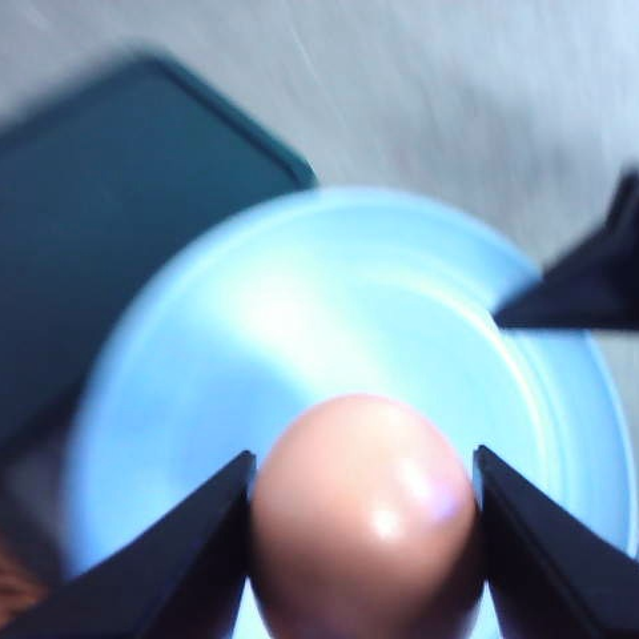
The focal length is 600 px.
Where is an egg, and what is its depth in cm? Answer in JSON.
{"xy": [366, 542], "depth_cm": 9.3}
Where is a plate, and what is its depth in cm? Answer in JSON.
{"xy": [361, 256], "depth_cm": 29.0}
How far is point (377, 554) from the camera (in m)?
0.093
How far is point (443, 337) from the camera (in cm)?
28.7
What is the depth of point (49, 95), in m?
0.374
